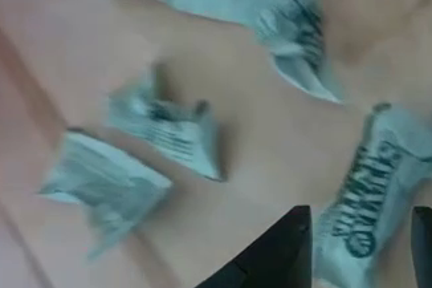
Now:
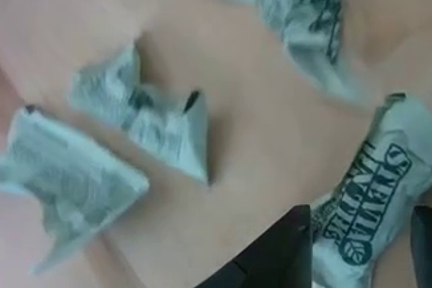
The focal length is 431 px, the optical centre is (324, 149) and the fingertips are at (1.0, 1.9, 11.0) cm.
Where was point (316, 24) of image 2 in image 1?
[297, 37]
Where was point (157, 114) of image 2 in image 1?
[173, 125]
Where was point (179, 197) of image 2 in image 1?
[198, 194]
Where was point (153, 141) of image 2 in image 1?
[171, 148]
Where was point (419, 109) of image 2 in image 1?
[402, 113]
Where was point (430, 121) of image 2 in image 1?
[412, 123]
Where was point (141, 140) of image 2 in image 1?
[162, 148]
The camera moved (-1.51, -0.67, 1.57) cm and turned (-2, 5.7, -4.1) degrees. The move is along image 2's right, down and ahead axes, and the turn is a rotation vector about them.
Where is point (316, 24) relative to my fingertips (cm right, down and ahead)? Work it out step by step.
Match in image 1: (297, 37)
Lens distortion: small
Without the rotation = (297, 37) rotated by (2, -5.7, 4.1) degrees = (262, 16)
Shift in x = 262 - 316 = -54 px
Pixels from centre = 262 - 324 = -62 px
Depth = (focal length * move right - pixels from centre * move ahead) / shift = (431 * (-1.51) - (-62) * 1.57) / (-54) = (-650.81 - (-97.34)) / (-54) = -553.47 / (-54) = 10.2 cm
Right of the camera = (x - centre x) * depth / focal length = (316 - 324) * 10.2 / 431 = -0.2 cm
Down from the camera = (y - centre y) * depth / focal length = (24 - 149) * 10.2 / 431 = -3.0 cm
From the fingertips = (right, down, depth) - fingertips = (-0.2, -3.0, 10.2) - (1.0, 1.9, 11.0) = (-1.2, -4.9, -0.8) cm
Between the fingers? no
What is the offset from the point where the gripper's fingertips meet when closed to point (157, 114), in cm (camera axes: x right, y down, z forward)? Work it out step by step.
Match in image 1: (173, 125)
Lens distortion: small
Without the rotation = (173, 125) rotated by (2, -5.7, 4.1) degrees = (125, 96)
Shift in x = 125 - 157 = -32 px
Pixels from centre = 125 - 324 = -199 px
Depth = (focal length * move right - pixels from centre * move ahead) / shift = (431 * (-1.51) - (-199) * 1.57) / (-32) = (-650.81 - (-312.43)) / (-32) = -338.38 / (-32) = 10.6 cm
Right of the camera = (x - centre x) * depth / focal length = (157 - 324) * 10.6 / 431 = -4.1 cm
Down from the camera = (y - centre y) * depth / focal length = (114 - 149) * 10.6 / 431 = -0.9 cm
From the fingertips = (right, down, depth) - fingertips = (-4.1, -0.9, 10.6) - (1.0, 1.9, 11.0) = (-5.1, -2.8, -0.4) cm
Between the fingers? no
